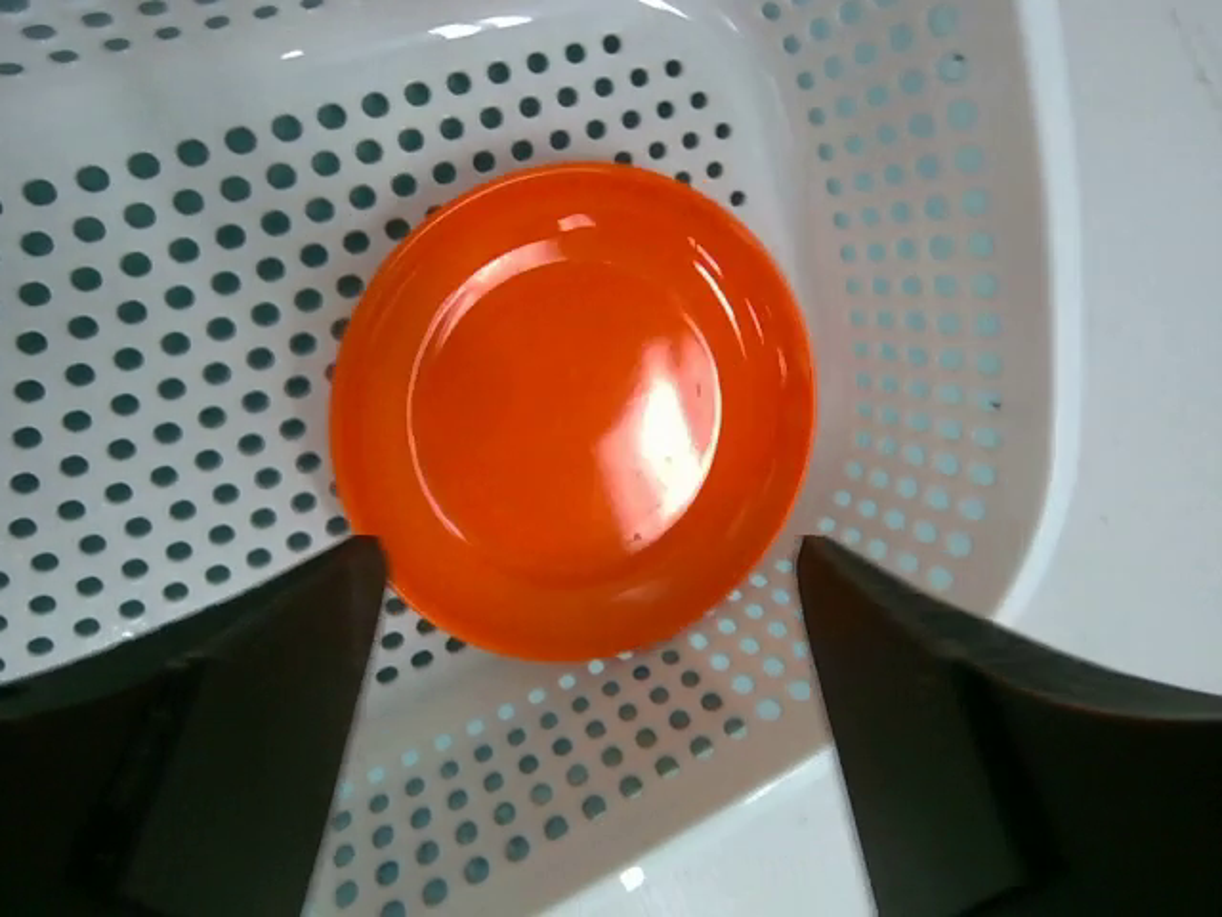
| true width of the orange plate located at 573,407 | 14.3 cm |
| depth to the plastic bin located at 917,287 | 22.5 cm |
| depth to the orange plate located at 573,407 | 22.0 cm |
